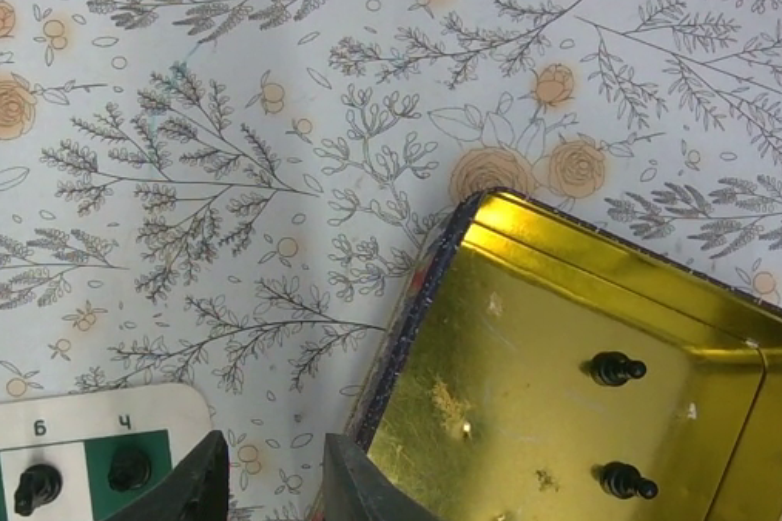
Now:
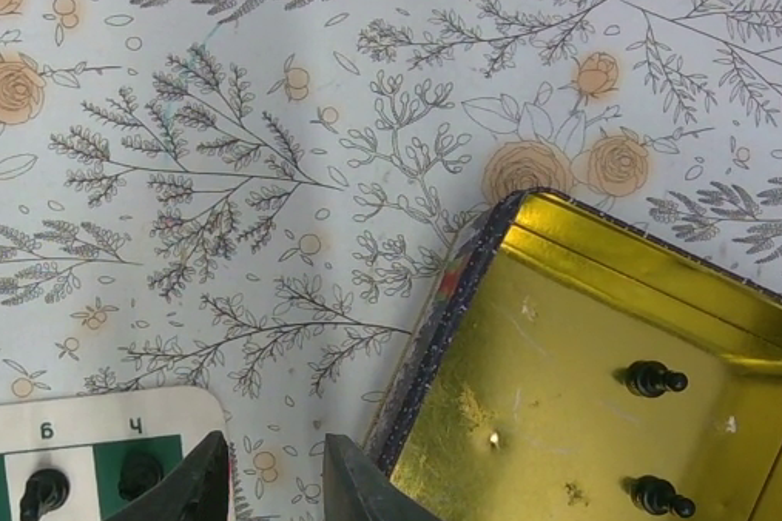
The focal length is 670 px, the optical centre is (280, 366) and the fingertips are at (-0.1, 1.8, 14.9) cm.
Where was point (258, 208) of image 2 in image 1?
[238, 214]
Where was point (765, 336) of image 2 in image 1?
[721, 327]
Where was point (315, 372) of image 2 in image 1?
[295, 368]
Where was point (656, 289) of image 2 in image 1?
[616, 284]
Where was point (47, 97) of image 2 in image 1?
[38, 114]
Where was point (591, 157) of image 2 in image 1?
[551, 162]
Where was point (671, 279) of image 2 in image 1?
[629, 274]
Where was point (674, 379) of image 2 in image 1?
[634, 367]
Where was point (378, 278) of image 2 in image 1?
[353, 278]
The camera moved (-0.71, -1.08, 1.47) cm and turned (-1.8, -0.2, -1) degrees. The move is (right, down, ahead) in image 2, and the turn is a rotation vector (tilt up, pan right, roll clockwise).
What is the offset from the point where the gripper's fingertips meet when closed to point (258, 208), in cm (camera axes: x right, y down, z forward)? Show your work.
Match in image 1: (238, 214)
Lens distortion: small
Corrected for the turn = (238, 214) rotated by (1.8, 0.2, 1) degrees = (243, 191)
Shift in y = 191 - 208 = -17 px
Pixels from centre = 191 - 366 = -175 px
Depth = (focal length × move down - pixels from centre × move ahead) / shift = (670 × (-1.08) - (-175) × 1.47) / (-17) = (-723.6 - (-257.25)) / (-17) = -466.35 / (-17) = 27.4 cm
Right of the camera = (x - centre x) × depth / focal length = (258 - 280) × 27.4 / 670 = -0.9 cm
Down from the camera = (y - centre y) × depth / focal length = (208 - 366) × 27.4 / 670 = -6.5 cm
From the fingertips = (right, down, depth) - fingertips = (-0.9, -6.5, 27.4) - (-0.1, 1.8, 14.9) = (-0.8, -8.3, 12.5) cm
Would closing now pinch that exact spot? no
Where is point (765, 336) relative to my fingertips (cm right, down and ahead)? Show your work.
Match in image 1: (721, 327)
Lens distortion: small
Corrected for the turn = (721, 327) rotated by (1.8, 0.2, 1) degrees = (726, 313)
Shift in x = 726 - 765 = -39 px
Pixels from centre = 726 - 280 = 446 px
Depth = (focal length × move right - pixels from centre × move ahead) / shift = (670 × (-0.71) - 446 × 1.47) / (-39) = (-475.7 - 655.62) / (-39) = -1131.32 / (-39) = 29.0 cm
Right of the camera ≈ 21.3 cm
Down from the camera ≈ -1.3 cm
From the fingertips = (right, down, depth) - fingertips = (21.3, -1.3, 29.0) - (-0.1, 1.8, 14.9) = (21.4, -3.1, 14.1) cm
Would closing now pinch that exact spot? no
